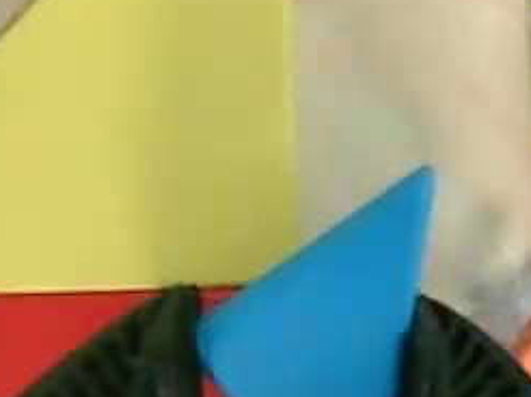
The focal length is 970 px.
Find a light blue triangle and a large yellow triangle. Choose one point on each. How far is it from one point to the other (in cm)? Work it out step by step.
Light blue triangle: at (305, 346), depth ≈ 11.2 cm
Large yellow triangle: at (106, 152), depth ≈ 12.4 cm
Offset in the image plane ≈ 3.4 cm
Depth offset = 12.4 - 11.2 = 1.2 cm
Distance = √(offset in the image plane² + depth offset²) = √(3.4² + 1.2²) = 3.6 cm
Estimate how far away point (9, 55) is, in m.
0.125
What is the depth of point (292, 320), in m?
0.112
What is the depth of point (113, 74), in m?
0.125
